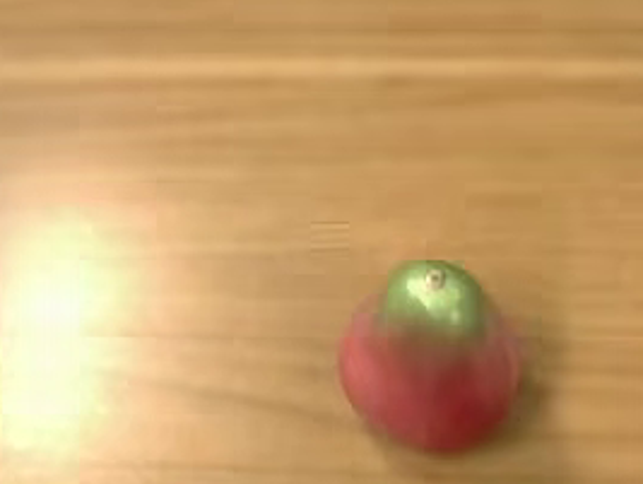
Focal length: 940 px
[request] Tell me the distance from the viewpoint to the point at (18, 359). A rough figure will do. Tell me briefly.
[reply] 37 centimeters or so.
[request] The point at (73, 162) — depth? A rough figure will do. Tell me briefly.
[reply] Looks like 42 centimeters.
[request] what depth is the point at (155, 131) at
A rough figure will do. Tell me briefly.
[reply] Roughly 43 centimeters.
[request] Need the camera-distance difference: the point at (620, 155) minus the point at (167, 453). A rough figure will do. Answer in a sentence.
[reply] My estimate is 5 centimeters.
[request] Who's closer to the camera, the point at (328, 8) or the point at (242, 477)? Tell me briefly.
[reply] Should be the point at (242, 477).
